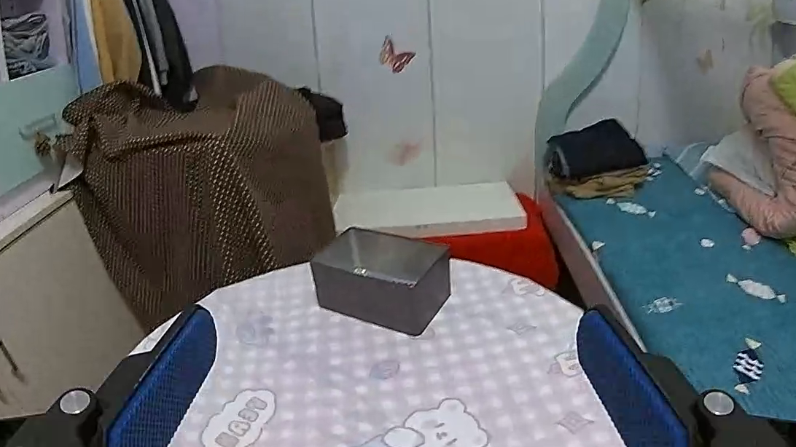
**How far from the camera would you say the grey metal box is in cm?**
~47.2 cm

**What's your best estimate of how long the grey metal box is in cm?**
~16.8 cm

**What distance separates the blue mattress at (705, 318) from the camera in cm?**
~76.3 cm

**Depth of the brown dotted cloth from the viewer in cm?**
~88.0 cm

